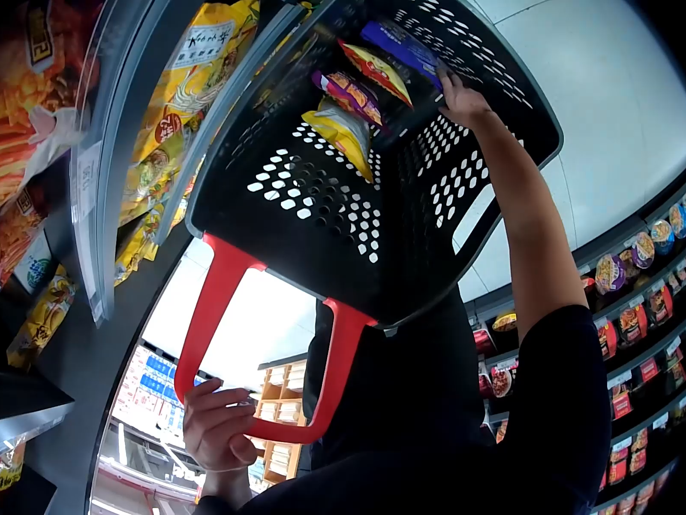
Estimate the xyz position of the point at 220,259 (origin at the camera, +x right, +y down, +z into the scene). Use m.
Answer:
(-0.165, 0.001, 0.330)

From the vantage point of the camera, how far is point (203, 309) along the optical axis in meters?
0.29

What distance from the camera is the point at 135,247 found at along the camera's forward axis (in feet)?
1.59

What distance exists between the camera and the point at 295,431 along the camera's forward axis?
28.2 centimetres

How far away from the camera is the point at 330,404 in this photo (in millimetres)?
342

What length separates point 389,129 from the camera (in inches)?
28.41

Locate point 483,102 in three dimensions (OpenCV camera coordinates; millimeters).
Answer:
(259, -280, 367)

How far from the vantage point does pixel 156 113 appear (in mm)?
193

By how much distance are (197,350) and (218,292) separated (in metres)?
0.08

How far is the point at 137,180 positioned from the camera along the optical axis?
0.956 ft

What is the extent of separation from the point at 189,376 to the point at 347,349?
23.9 cm

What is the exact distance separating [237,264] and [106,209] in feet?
0.64

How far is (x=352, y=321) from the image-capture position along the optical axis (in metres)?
0.42

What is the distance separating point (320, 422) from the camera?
319 millimetres

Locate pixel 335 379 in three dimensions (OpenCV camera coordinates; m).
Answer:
(-0.009, 0.179, 0.360)
